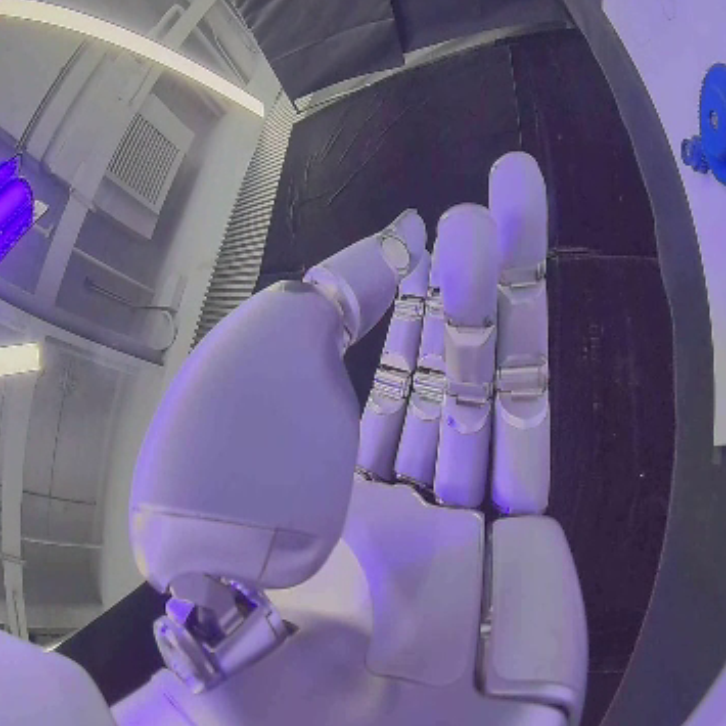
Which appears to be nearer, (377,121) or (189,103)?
(377,121)

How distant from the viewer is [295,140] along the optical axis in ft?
3.94

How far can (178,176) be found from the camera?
1566 mm

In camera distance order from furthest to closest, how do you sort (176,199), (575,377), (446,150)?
(176,199)
(446,150)
(575,377)

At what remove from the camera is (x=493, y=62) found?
0.78m

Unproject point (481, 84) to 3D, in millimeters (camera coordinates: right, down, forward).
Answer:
(477, -824, 791)

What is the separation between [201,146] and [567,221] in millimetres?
2348

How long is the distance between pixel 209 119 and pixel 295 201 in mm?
1378

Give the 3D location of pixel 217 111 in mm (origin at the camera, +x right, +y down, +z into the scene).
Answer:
(-1133, -1571, 1619)

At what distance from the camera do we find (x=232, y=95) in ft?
4.13

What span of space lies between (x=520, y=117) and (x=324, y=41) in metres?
0.85

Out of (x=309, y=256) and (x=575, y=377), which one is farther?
(x=309, y=256)

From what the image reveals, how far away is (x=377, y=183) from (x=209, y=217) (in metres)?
1.36

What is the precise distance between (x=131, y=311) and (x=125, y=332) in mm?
125

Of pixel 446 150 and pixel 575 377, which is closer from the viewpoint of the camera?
pixel 575 377

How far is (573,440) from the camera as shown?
625 mm

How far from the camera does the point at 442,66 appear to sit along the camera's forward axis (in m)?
0.87

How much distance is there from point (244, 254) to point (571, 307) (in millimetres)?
1377

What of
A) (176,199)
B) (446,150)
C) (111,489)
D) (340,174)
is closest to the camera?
(446,150)

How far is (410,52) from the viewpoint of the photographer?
92.7 cm

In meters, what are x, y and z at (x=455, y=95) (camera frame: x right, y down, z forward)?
(0.375, -0.804, 0.833)

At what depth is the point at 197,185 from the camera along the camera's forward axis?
1.69 metres

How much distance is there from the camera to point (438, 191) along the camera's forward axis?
2.714ft
